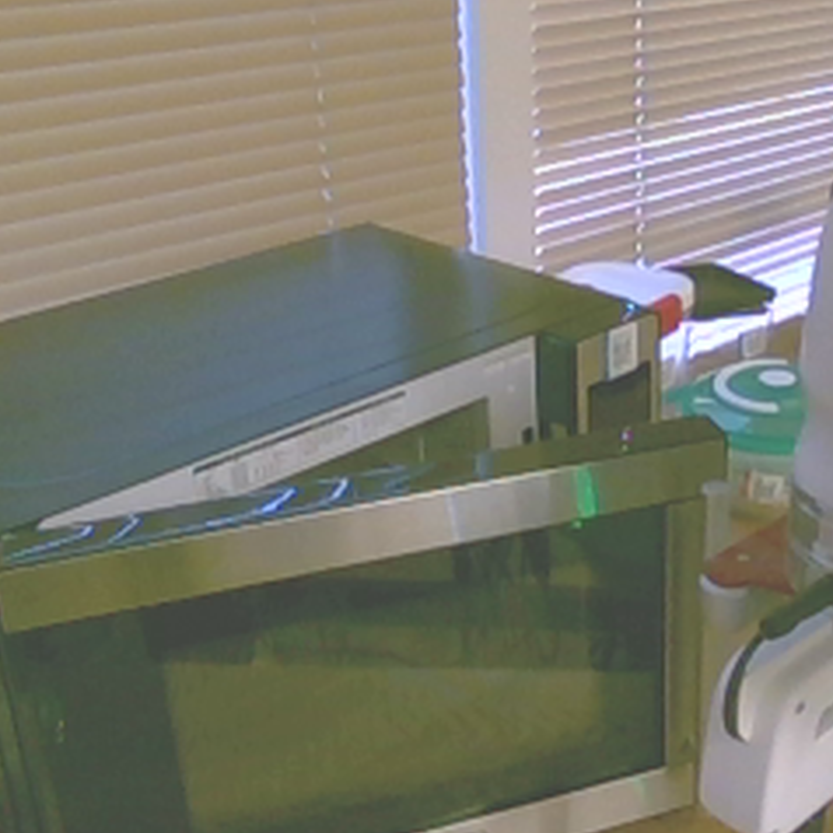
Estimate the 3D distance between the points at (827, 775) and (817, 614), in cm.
7.1
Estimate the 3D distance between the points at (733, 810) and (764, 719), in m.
0.044
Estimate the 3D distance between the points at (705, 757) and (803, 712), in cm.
4.6
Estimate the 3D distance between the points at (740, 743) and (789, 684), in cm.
3.2
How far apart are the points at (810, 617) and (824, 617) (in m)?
0.014
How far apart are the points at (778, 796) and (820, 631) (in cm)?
6.5
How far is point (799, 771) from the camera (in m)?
0.538
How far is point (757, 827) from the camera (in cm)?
53.4
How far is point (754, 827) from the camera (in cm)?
53.4
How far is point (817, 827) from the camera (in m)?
0.581
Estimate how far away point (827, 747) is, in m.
0.549
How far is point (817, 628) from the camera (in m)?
0.543
